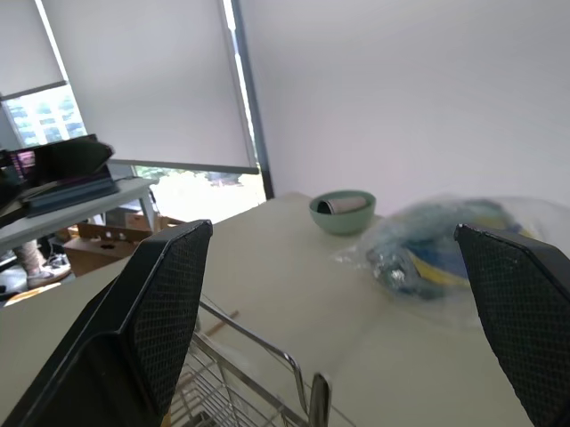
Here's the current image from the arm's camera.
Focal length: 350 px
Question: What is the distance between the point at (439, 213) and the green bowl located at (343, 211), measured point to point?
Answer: 213 mm

